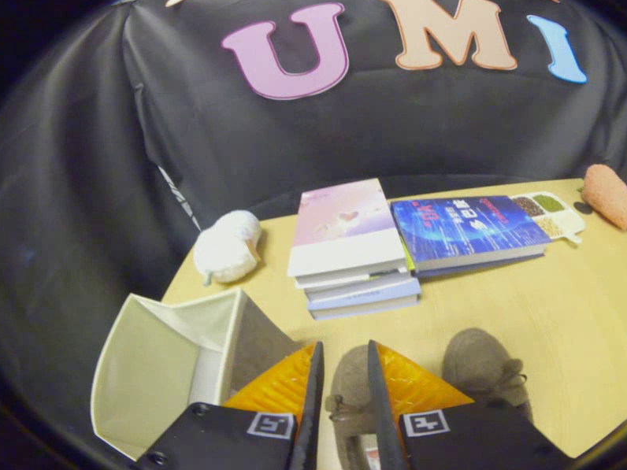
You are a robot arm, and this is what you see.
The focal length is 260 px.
Is the spot at (248,337) more in the foreground than the storage box at (170,364)? Yep
How far away does the spot at (239,186) sit from the point where this was shot? Report lengths in centimeters. About 79.3 cm
Give the depth of the spot at (283,175) relative to the camera. Report lengths in centimeters. About 76.0 cm
Ranking the spot at (211,349) and the spot at (219,102) by distance from the camera, which comes out farther? The spot at (219,102)
The spot at (508,352) from the storage box at (170,364), distance? Report lengths in centimeters. About 49.7 cm
For the spot at (508,352) and the spot at (359,125), whose distance to the camera is larger? The spot at (359,125)
I want to know how far the spot at (248,337) is from the spot at (211,349). Report lengths in centimeters. About 22.3 cm
